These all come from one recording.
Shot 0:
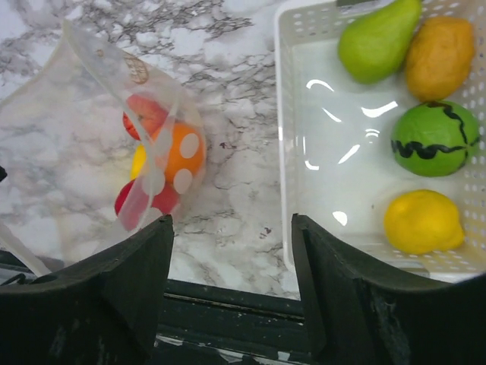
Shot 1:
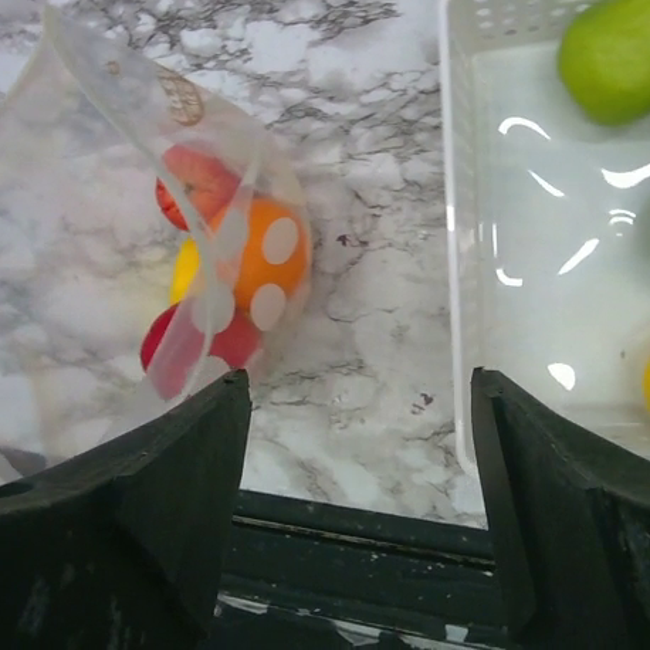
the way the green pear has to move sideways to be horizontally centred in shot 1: left.
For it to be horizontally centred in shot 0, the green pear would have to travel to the left.
